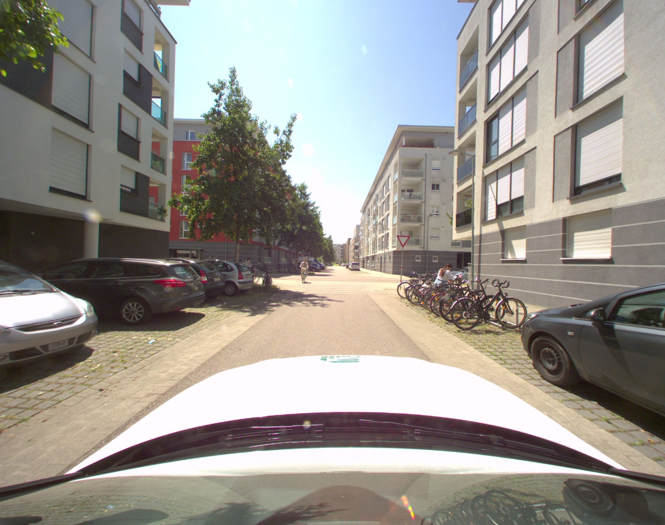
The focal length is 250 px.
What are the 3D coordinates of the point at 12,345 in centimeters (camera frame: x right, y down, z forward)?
(-393, 101, 301)

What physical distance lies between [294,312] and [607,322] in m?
6.54

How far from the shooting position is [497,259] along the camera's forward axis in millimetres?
11294

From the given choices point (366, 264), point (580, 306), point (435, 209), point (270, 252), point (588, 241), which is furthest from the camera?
point (366, 264)

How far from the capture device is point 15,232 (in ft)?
32.3

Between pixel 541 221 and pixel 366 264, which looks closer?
pixel 541 221

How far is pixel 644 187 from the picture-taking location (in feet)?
19.5

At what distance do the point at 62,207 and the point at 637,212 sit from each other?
58.4 feet

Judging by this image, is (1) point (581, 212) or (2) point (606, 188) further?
(1) point (581, 212)

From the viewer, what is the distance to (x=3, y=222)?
9.74 meters

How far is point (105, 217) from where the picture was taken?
35.9ft

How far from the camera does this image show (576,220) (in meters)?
7.76

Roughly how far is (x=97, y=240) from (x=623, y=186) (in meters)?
18.8

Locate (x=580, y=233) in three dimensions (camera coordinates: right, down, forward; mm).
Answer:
(7468, -826, 7628)

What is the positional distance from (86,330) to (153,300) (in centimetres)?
211

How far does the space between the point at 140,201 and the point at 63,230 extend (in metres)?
3.36

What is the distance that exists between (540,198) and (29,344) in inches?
514

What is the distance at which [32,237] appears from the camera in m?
10.3

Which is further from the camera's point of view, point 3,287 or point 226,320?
point 226,320

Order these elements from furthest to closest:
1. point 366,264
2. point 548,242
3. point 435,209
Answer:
point 366,264 > point 435,209 > point 548,242

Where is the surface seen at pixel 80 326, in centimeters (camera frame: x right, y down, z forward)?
(-375, 95, 364)

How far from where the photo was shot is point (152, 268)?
5883 millimetres

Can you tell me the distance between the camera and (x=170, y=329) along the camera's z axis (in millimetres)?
5470
